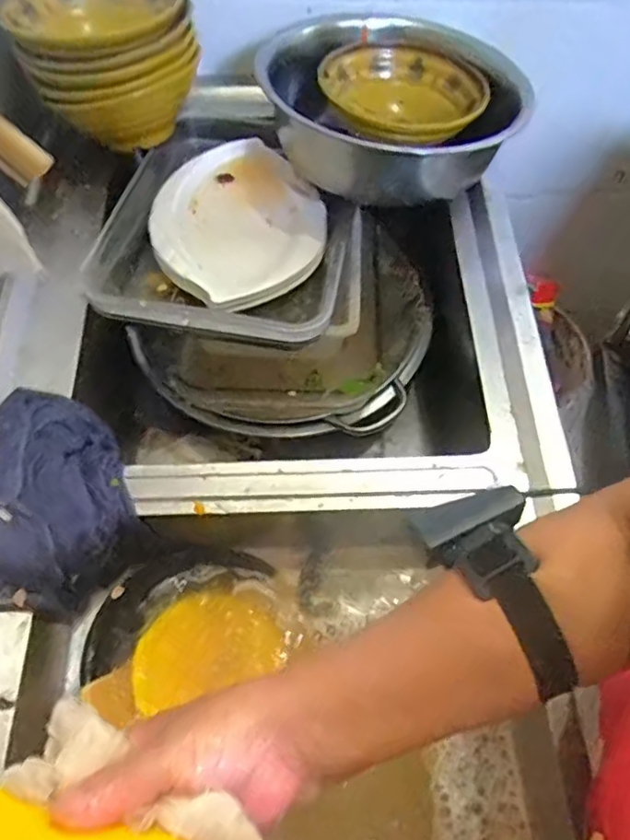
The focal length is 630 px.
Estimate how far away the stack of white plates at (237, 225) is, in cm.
74.8
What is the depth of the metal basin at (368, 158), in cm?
75.0
